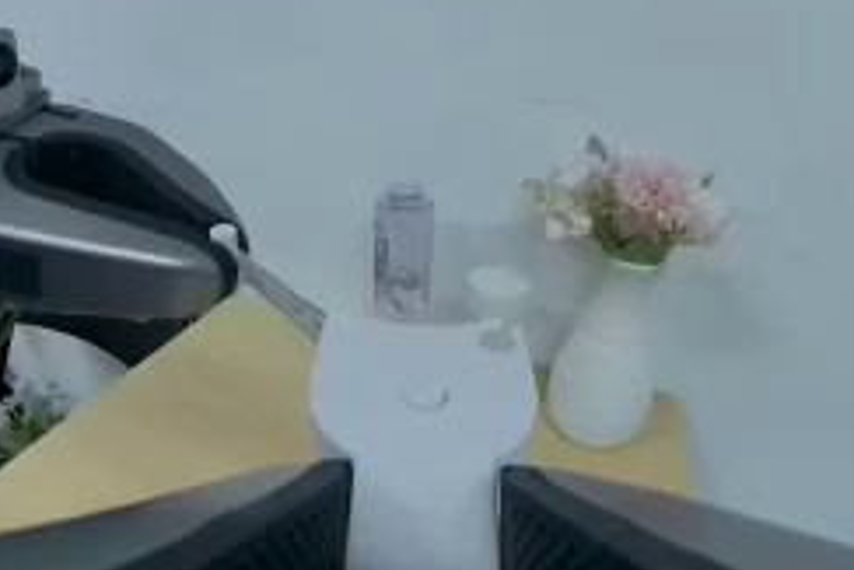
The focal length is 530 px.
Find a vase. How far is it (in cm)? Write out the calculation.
Position in the image: (600, 379)
Edges: (563, 350), (650, 355)
Span in the image = sqrt((650 - 563)**2 + (355 - 350)**2) = 87 px
Actual span ~ 8.1 cm
Depth = focal length * actual span / span in the image = 530 * 8.1 / 87 = 49.3 cm
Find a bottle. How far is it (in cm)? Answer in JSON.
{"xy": [407, 211], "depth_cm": 51.3}
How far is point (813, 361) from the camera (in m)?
0.505
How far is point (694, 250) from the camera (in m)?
0.517
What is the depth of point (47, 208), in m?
0.145
